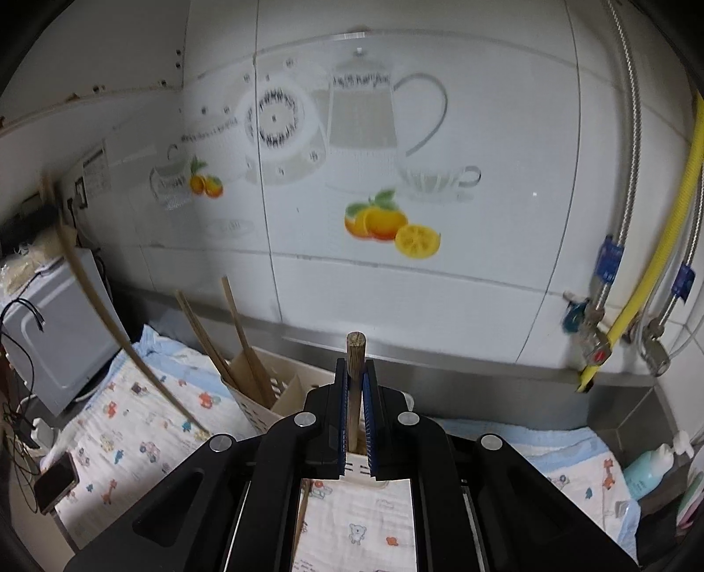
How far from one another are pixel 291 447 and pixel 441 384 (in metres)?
0.302

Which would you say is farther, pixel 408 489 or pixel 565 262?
pixel 408 489

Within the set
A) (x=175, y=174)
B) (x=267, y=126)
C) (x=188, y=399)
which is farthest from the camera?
(x=188, y=399)

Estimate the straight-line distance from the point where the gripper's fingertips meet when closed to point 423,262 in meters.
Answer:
0.183

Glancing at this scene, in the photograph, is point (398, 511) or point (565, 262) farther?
point (398, 511)

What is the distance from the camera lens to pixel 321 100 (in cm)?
21.3

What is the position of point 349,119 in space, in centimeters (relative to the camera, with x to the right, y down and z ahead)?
(-0.2, -17.2, 21.7)

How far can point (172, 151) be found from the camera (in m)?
0.281

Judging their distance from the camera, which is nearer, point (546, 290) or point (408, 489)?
point (546, 290)

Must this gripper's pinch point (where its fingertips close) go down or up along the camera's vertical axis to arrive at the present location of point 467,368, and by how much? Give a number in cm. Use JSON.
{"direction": "down", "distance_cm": 5.0}

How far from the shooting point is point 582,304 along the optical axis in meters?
0.225

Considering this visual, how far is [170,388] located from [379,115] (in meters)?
0.528

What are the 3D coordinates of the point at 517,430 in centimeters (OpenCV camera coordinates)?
(25.6, 20.3, 32.4)

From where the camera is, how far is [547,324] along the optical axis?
0.867 feet

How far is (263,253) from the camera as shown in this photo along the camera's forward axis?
332 millimetres

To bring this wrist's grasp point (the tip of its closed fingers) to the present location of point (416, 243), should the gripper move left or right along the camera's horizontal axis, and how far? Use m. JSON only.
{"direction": "right", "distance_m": 0.066}

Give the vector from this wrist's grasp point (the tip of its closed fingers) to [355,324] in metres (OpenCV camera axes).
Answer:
(0.004, -0.005, 0.221)

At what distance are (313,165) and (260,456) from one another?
26.4 centimetres

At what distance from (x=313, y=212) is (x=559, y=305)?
0.996ft

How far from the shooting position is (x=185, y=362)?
0.451m

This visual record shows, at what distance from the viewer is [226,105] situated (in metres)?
0.233

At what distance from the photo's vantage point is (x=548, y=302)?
25.1cm

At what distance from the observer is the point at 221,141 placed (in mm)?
260

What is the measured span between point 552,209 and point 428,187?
0.427ft

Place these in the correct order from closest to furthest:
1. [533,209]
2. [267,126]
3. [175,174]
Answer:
1. [533,209]
2. [267,126]
3. [175,174]

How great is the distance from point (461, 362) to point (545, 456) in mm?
224

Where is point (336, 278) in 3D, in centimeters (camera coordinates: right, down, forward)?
(-1.8, -2.5, 32.1)
